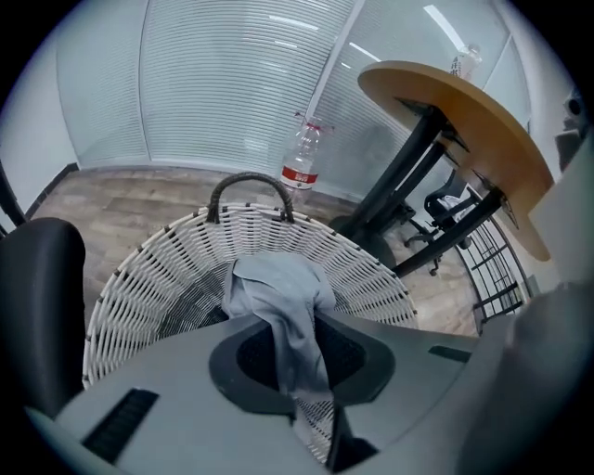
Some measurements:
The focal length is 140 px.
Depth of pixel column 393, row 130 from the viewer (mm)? Around 711 mm
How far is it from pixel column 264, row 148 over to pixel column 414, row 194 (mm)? Around 1373 mm
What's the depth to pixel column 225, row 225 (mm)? Around 202 mm
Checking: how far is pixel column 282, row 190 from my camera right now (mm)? Around 181 mm
